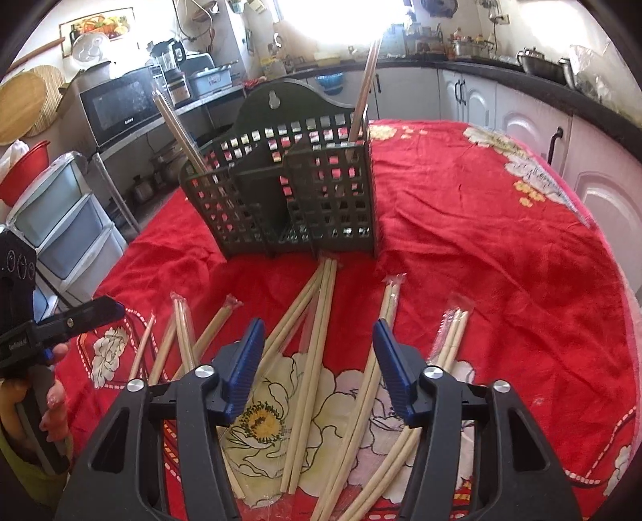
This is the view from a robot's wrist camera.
quick q: the point at <281, 307> under 0.4 m from the cam? Yes or no?
yes
From the camera's point of view, is the point at <164, 183> or the point at <192, 162> farther away?
the point at <164, 183>
Could you estimate how far the point at <468, 251> is from the camera? Measure in m.
around 0.180 m
Would you say the point at <395, 284> or the point at <285, 261> is farther from the camera?
the point at <285, 261>
what depth is the point at <135, 360> at
Measure in m.
around 0.185 m
